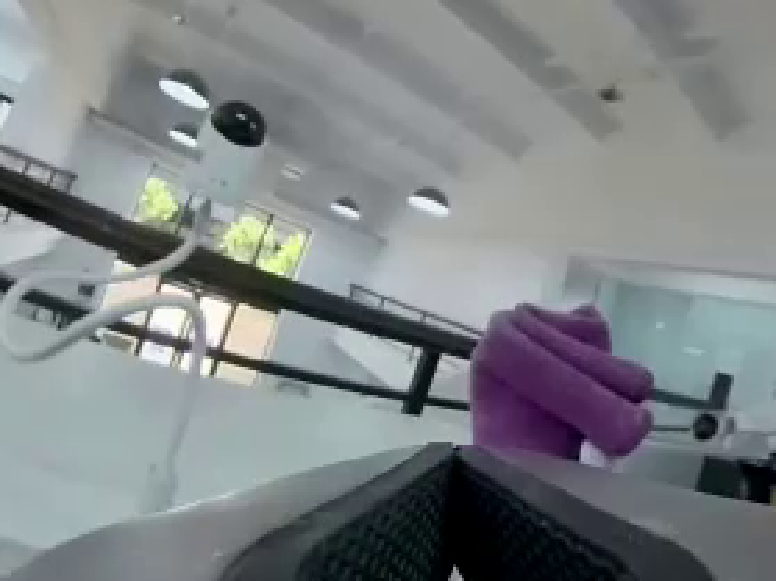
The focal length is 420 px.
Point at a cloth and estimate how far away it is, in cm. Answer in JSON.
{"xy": [554, 379], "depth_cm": 16.6}
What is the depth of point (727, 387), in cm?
336.8
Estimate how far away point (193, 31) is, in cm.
511.2
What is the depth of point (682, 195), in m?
4.516
